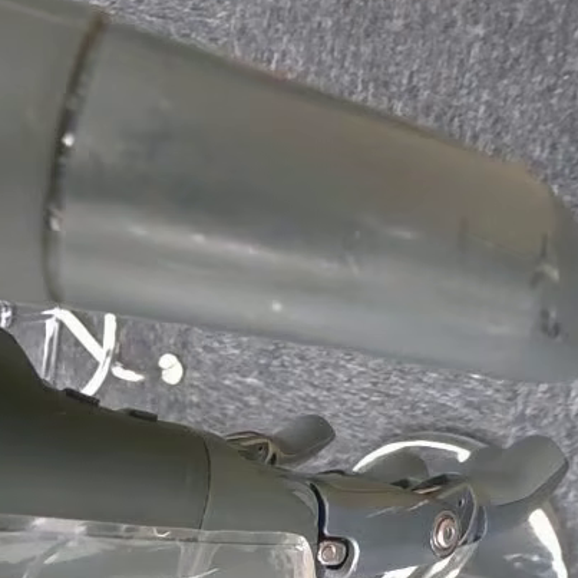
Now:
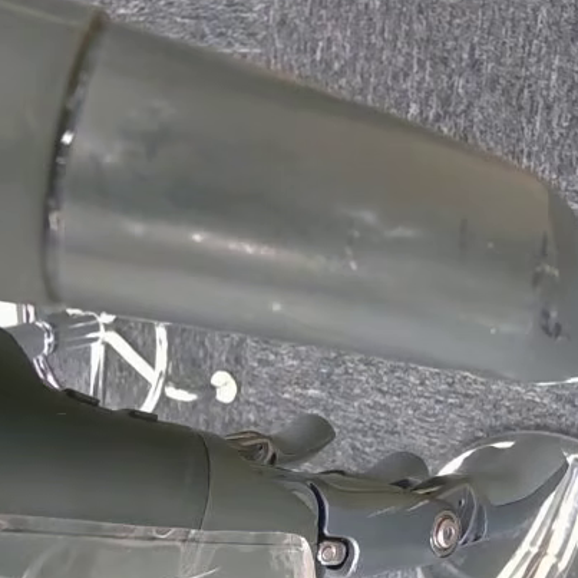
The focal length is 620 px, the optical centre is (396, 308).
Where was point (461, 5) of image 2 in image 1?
[403, 33]
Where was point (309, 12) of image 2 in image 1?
[266, 24]
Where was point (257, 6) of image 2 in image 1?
[220, 13]
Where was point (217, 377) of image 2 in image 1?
[164, 360]
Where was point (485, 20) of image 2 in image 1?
[424, 50]
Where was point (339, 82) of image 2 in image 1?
hidden
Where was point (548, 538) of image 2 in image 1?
hidden
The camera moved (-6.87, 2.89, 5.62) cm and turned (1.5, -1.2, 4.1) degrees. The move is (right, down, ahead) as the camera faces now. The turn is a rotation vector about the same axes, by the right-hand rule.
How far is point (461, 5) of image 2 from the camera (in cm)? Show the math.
In image 1: (403, 33)
Lens distortion: small
Corrected for the turn = (403, 33) rotated by (-1.5, 1.2, -4.1) degrees = (397, 52)
Shift in x = 397 - 461 = -64 px
Pixels from centre = 397 - 396 = 1 px
Depth = (focal length * move right - pixels from centre * move ahead) / shift = (620 * (-6.87) - 1 * 5.62) / (-64) = (-4259.4 - 5.62) / (-64) = -4265.02 / (-64) = 66.6 cm
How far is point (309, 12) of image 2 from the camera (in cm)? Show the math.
In image 1: (266, 24)
Lens distortion: small
Corrected for the turn = (266, 24) rotated by (-1.5, 1.2, -4.1) degrees = (262, 54)
Shift in x = 262 - 309 = -47 px
Pixels from centre = 262 - 396 = -134 px
Depth = (focal length * move right - pixels from centre * move ahead) / shift = (620 * (-6.87) - (-134) * 5.62) / (-47) = (-4259.4 - (-753.08)) / (-47) = -3506.32 / (-47) = 74.6 cm
